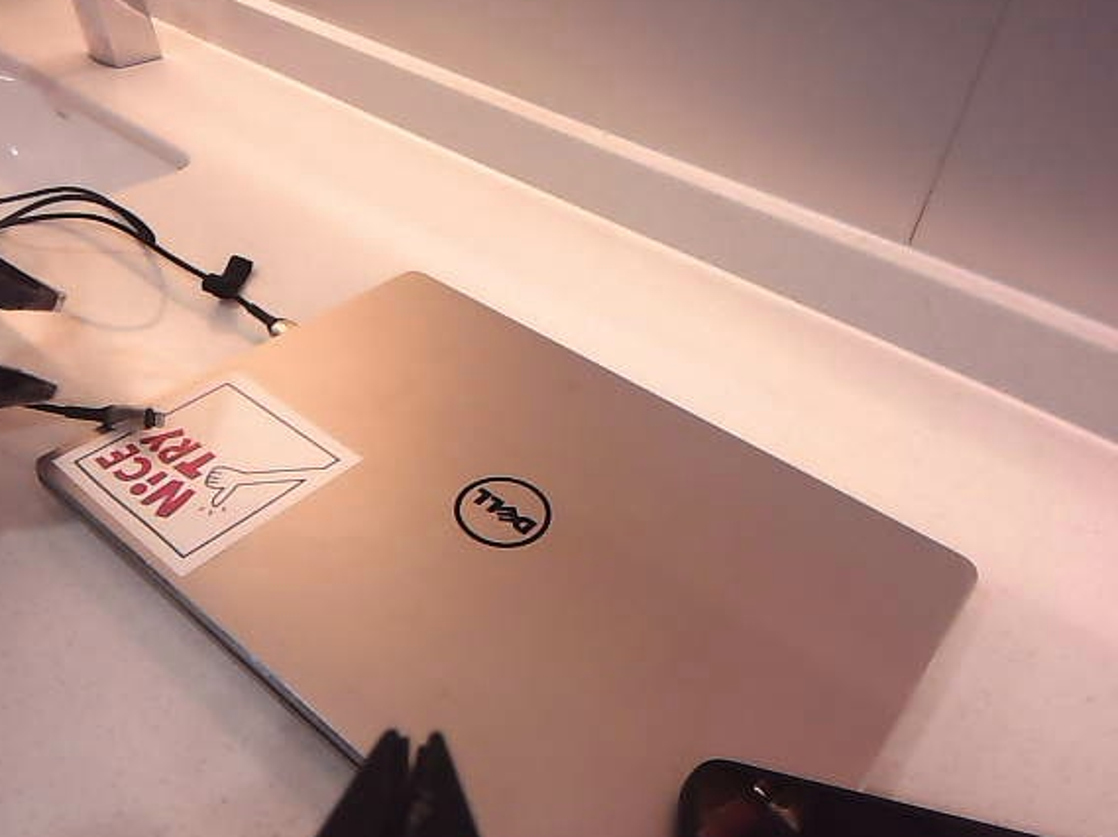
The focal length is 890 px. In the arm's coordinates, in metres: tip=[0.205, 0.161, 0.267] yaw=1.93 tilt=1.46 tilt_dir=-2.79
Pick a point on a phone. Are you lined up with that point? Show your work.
Phone: at (761, 834)
Where the gripper would land if lowered straight down: below the image
Error right in the image: about 0.104 m
Error up in the image: about 0.086 m
Image right, in the arm's axes = (cos(yaw), sin(yaw)) = (cos(1.93), sin(1.93)) = (-0.352, 0.936)
Image up, in the arm's axes = (-sin(yaw), cos(yaw)) = (-0.936, -0.352)
Move = error right * image right + error up * image up = 0.104 * (-0.352, 0.936) + 0.086 * (-0.936, -0.352) = (-0.117, 0.067) m
Target = tip + move = (0.205, 0.161) + (-0.117, 0.067) = (0.088, 0.228) m
Distance to move = sqrt((-0.117)^2 + 0.067^2) = 0.135 m
Lined up (within 0.02 m)? 0.135 >= 0.02, so no
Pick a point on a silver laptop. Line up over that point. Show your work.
Silver laptop: at (443, 525)
Where the gripper would land if lowered straight down: below the image
Error right in the image: about -0.001 m
Error up in the image: about 0.208 m
Image right, in the arm's axes = (cos(yaw), sin(yaw)) = (cos(1.93), sin(1.93)) = (-0.352, 0.936)
Image up, in the arm's axes = (-sin(yaw), cos(yaw)) = (-0.936, -0.352)
Move = error right * image right + error up * image up = -0.001 * (-0.352, 0.936) + 0.208 * (-0.936, -0.352) = (-0.194, -0.074) m
Target = tip + move = (0.205, 0.161) + (-0.194, -0.074) = (0.011, 0.087) m
Distance to move = sqrt((-0.194)^2 + (-0.074)^2) = 0.208 m
Lined up already (within 0.02 m)? 0.208 >= 0.02, so no
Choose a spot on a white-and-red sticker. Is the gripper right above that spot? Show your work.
White-and-red sticker: at (189, 484)
Where the gripper would land if lowered straight down: below the image
Error right in the image: about -0.107 m
Error up in the image: about 0.219 m
Image right, in the arm's axes = (cos(yaw), sin(yaw)) = (cos(1.93), sin(1.93)) = (-0.352, 0.936)
Image up, in the arm's axes = (-sin(yaw), cos(yaw)) = (-0.936, -0.352)
Move = error right * image right + error up * image up = -0.107 * (-0.352, 0.936) + 0.219 * (-0.936, -0.352) = (-0.167, -0.177) m
Target = tip + move = (0.205, 0.161) + (-0.167, -0.177) = (0.038, -0.016) m
Distance to move = sqrt((-0.167)^2 + (-0.177)^2) = 0.243 m
Lined up (within 0.02 m)? 0.243 >= 0.02, so no
